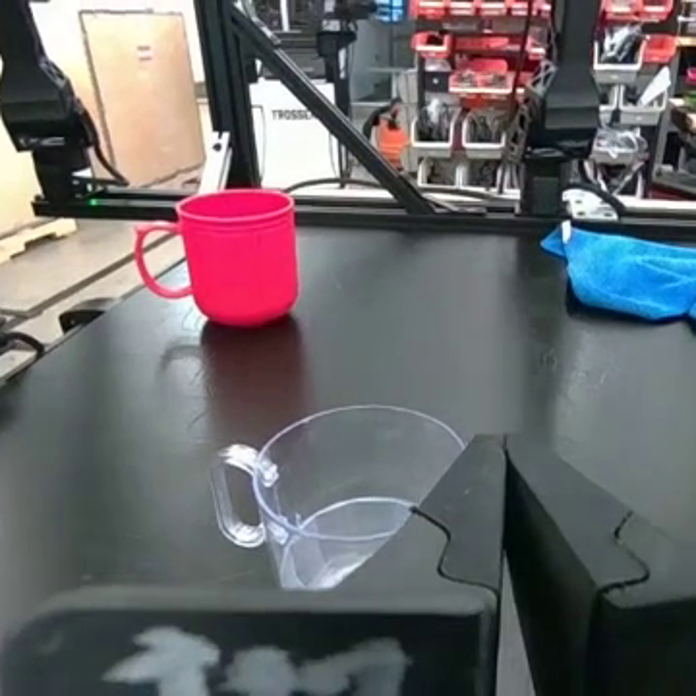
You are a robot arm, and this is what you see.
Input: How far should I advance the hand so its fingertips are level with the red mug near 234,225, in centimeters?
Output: 35.1 centimetres
